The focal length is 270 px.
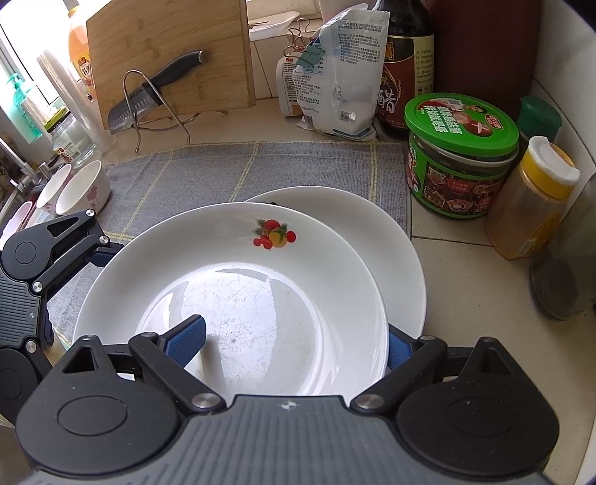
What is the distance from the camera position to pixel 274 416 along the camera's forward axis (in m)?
0.05

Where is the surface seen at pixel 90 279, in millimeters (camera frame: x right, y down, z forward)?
(-250, 32, 283)

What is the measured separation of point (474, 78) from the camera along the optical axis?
0.18 m

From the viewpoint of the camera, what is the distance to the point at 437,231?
0.21 m

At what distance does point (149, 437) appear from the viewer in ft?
0.13

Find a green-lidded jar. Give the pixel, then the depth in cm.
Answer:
(458,156), 16.0 cm

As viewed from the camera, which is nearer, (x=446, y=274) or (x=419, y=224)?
(x=446, y=274)

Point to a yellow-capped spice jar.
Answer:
(532, 201)

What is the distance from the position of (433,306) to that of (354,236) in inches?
3.13

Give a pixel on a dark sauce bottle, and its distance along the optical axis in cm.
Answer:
[406, 67], 20.0 cm

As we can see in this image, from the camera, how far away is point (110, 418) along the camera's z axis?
42mm

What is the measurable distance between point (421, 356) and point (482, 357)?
21 mm

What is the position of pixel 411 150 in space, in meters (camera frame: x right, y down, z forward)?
(0.103, -0.088, 0.205)

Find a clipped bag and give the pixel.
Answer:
[335, 74]

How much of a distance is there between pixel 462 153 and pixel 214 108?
0.952 feet

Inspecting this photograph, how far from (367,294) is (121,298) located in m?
0.14

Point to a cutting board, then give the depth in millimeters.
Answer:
(167, 52), 277 millimeters

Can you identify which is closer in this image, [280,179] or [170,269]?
[170,269]

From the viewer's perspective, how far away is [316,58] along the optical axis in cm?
23.9

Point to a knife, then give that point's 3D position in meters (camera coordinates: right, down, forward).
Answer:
[177,68], at (-0.140, -0.231, 0.268)

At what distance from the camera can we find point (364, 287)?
0.13 metres

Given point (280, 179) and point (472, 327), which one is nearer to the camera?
point (472, 327)

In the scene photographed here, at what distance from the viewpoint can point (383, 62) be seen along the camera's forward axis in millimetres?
205
